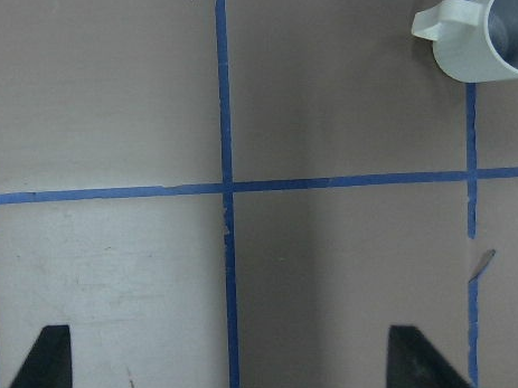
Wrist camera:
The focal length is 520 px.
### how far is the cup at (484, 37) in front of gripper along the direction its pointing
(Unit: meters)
0.266 m.

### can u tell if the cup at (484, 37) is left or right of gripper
Right.

